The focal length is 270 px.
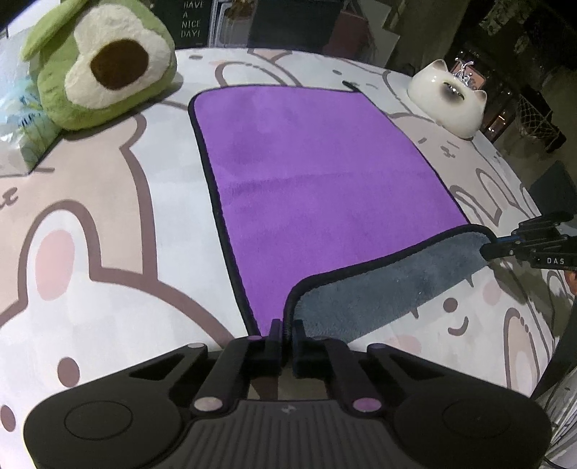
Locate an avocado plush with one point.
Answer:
[105,61]

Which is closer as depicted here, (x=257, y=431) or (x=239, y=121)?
(x=257, y=431)

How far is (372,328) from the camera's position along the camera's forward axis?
191 millimetres

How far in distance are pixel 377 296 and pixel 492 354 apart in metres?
0.163

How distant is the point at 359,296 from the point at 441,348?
0.095m

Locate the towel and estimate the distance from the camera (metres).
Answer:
[317,173], 0.248 metres

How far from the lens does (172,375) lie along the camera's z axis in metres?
0.073

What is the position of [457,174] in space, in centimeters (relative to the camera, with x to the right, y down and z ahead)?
(26.6, -13.9, 34.5)

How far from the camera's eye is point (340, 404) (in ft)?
0.202

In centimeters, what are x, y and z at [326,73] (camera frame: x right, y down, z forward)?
(7.1, -34.7, 39.9)

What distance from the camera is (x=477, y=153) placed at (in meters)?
0.425

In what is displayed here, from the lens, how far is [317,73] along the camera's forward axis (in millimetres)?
386

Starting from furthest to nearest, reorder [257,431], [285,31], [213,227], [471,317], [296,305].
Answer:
[285,31] > [471,317] > [213,227] > [296,305] > [257,431]

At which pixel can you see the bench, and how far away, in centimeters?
(90, 202), 18.3 centimeters

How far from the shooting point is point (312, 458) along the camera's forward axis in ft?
0.139

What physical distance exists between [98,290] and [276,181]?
170mm

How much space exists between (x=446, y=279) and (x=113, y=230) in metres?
0.300

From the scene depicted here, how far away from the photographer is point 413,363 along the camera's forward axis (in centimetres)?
8.0

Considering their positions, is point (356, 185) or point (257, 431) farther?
point (356, 185)

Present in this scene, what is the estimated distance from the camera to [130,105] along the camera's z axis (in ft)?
0.752
